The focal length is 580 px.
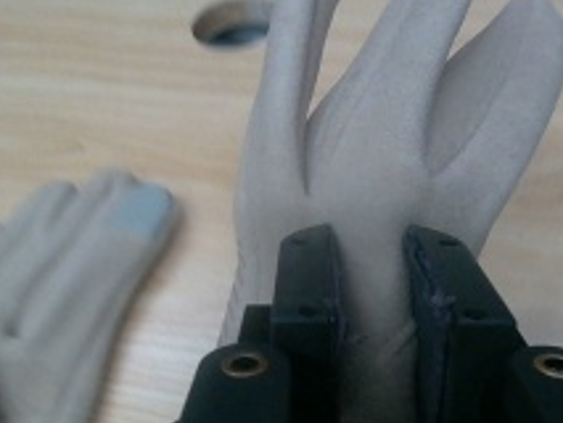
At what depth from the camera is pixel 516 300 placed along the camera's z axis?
0.622 ft

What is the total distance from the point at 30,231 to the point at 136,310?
0.205ft

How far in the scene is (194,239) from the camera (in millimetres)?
228

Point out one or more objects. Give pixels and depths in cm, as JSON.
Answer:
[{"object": "beige glove", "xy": [413, 107], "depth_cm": 12.1}]

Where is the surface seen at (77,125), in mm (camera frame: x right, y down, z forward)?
(-97, -41, 285)

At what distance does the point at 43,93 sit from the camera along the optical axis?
0.305 m

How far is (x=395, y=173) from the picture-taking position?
4.52 inches

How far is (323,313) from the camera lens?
2.97 inches

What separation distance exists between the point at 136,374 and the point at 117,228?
5.8 cm

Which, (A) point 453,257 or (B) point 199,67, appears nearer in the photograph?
(A) point 453,257

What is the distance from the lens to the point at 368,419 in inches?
3.51

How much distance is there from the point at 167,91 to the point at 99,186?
69 millimetres

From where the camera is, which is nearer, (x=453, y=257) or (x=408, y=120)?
(x=453, y=257)

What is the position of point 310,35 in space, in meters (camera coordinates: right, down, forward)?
(0.007, -0.043, 0.144)

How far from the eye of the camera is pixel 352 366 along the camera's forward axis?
0.093 meters

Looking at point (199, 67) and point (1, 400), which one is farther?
point (199, 67)

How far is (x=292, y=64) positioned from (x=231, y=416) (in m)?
0.097

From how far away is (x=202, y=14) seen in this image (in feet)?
1.088
